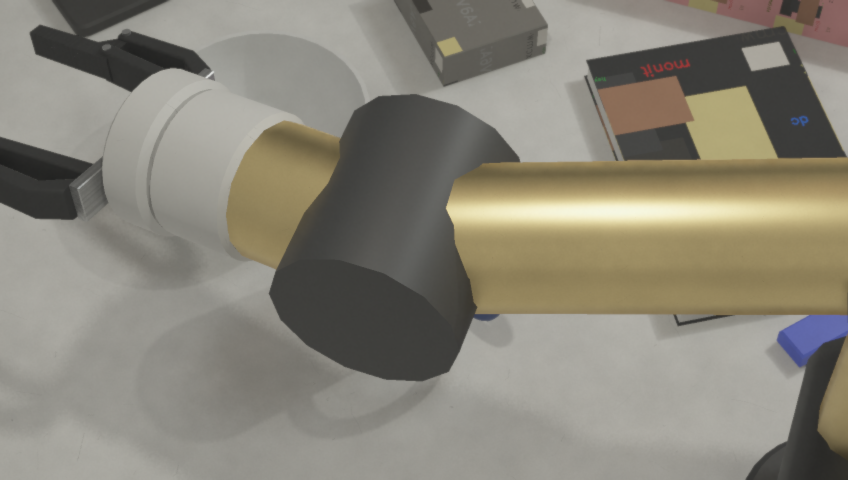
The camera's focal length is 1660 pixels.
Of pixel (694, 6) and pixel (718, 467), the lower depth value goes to pixel (718, 467).
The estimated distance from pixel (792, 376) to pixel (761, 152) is 155 mm.
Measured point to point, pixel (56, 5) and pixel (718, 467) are 547 mm apart.
